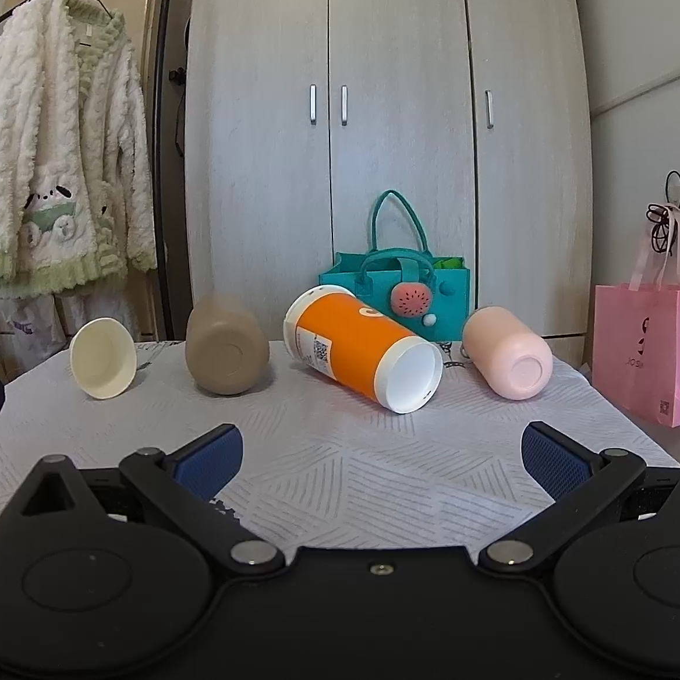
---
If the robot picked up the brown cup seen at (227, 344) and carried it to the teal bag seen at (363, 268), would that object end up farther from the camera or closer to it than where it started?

farther

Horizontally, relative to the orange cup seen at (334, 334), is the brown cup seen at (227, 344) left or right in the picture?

left

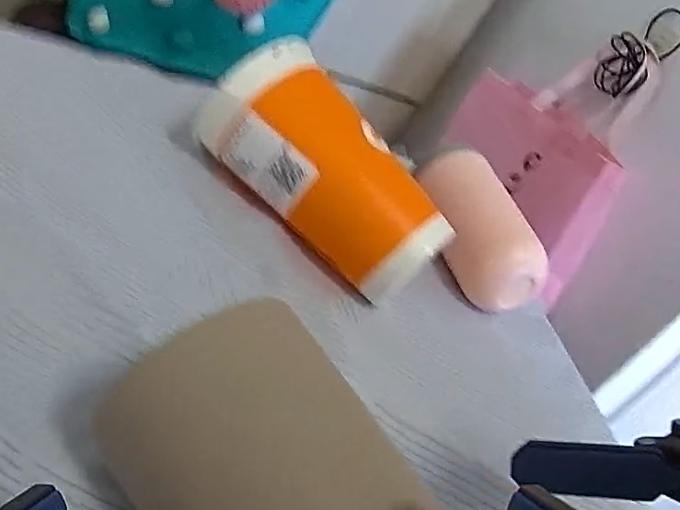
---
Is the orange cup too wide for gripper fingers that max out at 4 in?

no

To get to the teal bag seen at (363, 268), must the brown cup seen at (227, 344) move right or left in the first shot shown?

right

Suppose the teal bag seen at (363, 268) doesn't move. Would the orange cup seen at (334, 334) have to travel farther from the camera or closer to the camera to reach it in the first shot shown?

farther

